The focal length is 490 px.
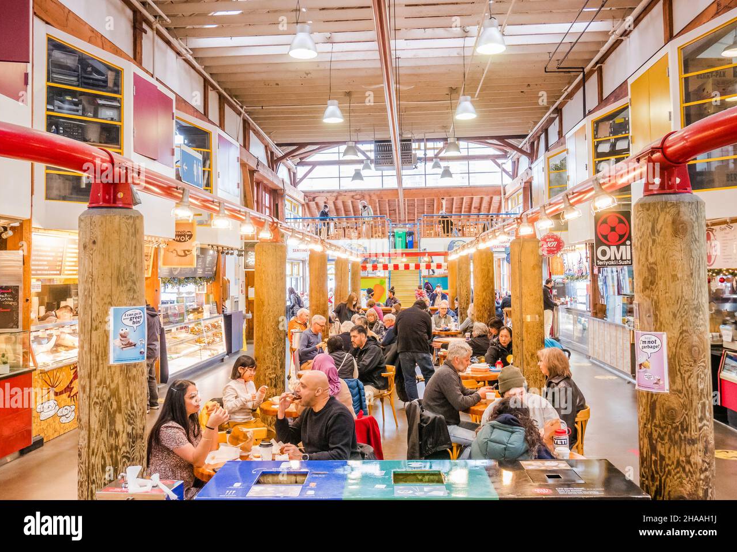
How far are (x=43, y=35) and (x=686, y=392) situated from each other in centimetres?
779

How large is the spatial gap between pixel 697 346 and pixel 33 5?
7674mm

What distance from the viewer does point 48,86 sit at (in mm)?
6620

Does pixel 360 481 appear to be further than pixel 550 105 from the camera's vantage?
No

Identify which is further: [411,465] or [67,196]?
[67,196]

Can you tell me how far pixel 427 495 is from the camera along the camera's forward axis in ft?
7.95

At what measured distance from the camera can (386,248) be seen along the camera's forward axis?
19.3 m

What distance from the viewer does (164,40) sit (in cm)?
927

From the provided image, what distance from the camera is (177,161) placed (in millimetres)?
9958

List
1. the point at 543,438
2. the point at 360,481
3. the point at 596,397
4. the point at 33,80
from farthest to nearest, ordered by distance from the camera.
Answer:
the point at 596,397
the point at 33,80
the point at 543,438
the point at 360,481

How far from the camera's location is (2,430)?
5.54 meters

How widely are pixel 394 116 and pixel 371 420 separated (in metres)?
6.71

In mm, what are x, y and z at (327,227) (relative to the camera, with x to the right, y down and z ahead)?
(-1735, -2037, 20740)

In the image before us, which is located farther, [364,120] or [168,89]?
[364,120]

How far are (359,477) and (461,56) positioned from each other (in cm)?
965

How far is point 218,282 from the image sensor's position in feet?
44.6

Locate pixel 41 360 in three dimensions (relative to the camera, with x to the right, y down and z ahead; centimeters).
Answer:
(-434, 112, 657)

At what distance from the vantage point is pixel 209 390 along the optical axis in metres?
9.30

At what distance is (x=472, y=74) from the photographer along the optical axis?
11.3 metres

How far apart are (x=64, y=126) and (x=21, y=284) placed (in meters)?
2.41

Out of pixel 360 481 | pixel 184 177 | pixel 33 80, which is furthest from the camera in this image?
pixel 184 177

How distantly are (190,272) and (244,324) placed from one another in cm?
307

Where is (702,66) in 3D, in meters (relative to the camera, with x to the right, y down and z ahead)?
(4.54, -2.85, 6.70)
